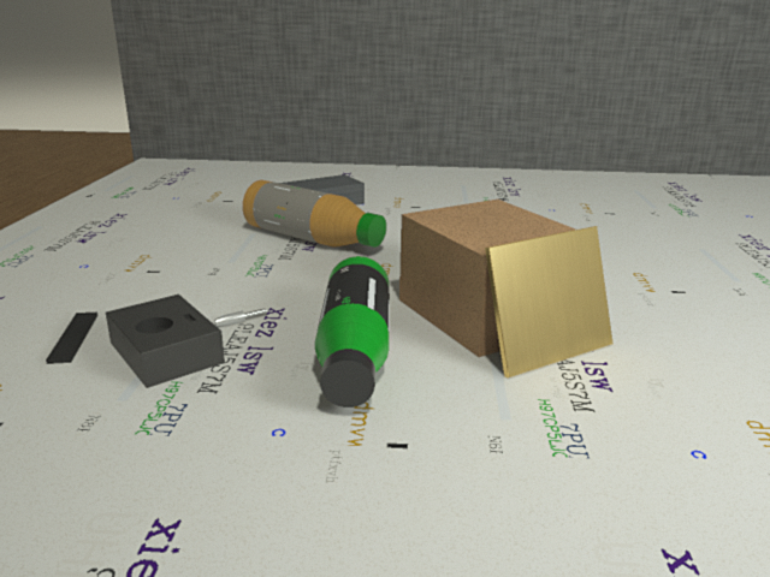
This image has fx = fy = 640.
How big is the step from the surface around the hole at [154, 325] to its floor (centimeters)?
0.8

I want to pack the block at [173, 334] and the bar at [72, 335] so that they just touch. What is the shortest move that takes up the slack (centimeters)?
1.9

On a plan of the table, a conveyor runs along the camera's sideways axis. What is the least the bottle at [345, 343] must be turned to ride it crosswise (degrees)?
0

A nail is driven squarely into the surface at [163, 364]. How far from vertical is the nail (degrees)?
90

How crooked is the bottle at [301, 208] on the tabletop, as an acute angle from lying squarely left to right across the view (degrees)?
35

